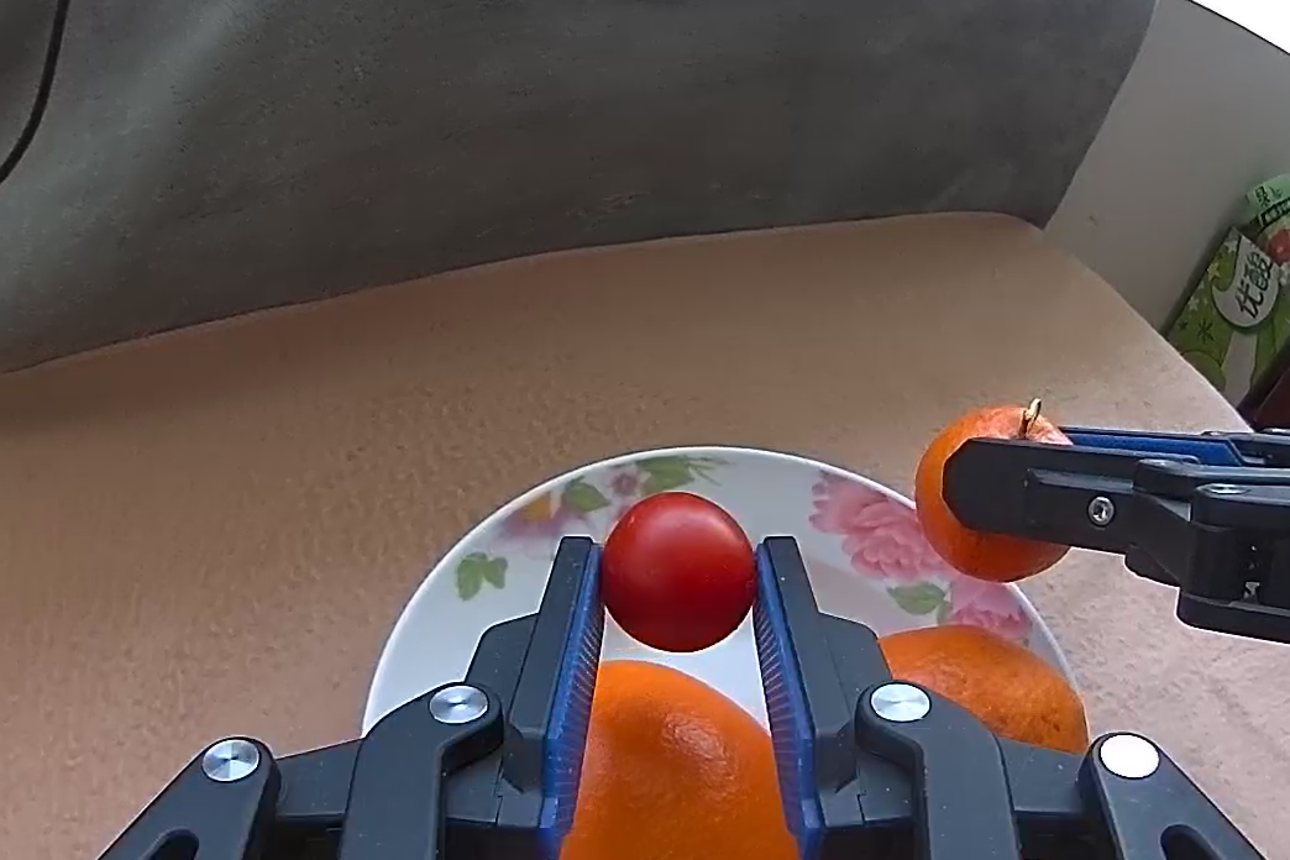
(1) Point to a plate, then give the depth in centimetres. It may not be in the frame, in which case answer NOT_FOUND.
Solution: [447, 632], 16.9 centimetres
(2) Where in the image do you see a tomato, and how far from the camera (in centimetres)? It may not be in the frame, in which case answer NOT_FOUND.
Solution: [678, 572], 11.1 centimetres
